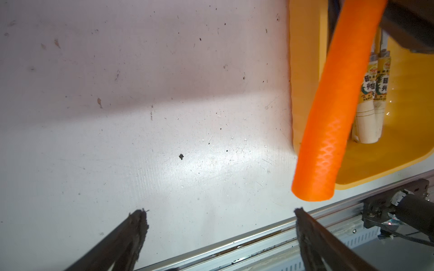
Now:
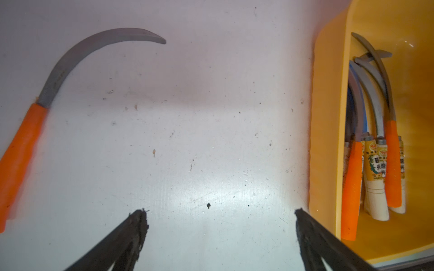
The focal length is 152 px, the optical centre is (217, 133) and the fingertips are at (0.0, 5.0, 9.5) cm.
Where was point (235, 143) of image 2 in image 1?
[201, 80]
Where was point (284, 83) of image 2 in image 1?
out of view
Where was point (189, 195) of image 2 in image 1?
[157, 148]
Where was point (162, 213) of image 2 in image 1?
[128, 172]
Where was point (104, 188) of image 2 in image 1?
[47, 153]
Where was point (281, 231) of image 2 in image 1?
[266, 173]
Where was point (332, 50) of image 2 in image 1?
out of view
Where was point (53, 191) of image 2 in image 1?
out of view
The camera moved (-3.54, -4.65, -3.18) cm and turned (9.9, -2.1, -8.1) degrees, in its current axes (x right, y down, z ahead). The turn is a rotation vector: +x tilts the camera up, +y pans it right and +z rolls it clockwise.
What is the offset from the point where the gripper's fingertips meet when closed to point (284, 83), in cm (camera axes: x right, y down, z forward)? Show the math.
Same point in image 1: out of view, so can't triangulate
Estimated depth ~ 24.5 cm
Right of the camera ~ 10.8 cm
Down from the camera ~ -7.6 cm
Offset = (right, down, depth) - fingertips = (10.8, -7.6, 24.5) - (0.0, 5.0, 9.5) = (10.8, -12.6, 15.0) cm
Between the fingers? no
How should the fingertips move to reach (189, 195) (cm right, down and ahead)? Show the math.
Same point in image 1: (157, 148)
Lens distortion: small
Corrected for the turn = (157, 148) rotated by (-9.9, 2.1, 8.1) degrees = (158, 166)
Disparity in x = 158 - 189 = -31 px
Pixels from centre = 158 - 217 = -59 px
Depth = (focal length * move right - pixels from centre * move ahead) / disparity = (152 * (-3.54) - (-59) * (-3.18)) / (-31) = (-538.08 - 187.62) / (-31) = -725.7 / (-31) = 23.4 cm
Right of the camera ~ -4.2 cm
Down from the camera ~ 9.0 cm
Offset = (right, down, depth) - fingertips = (-4.2, 9.0, 23.4) - (0.0, 5.0, 9.5) = (-4.2, 4.0, 13.9) cm
Between the fingers? no
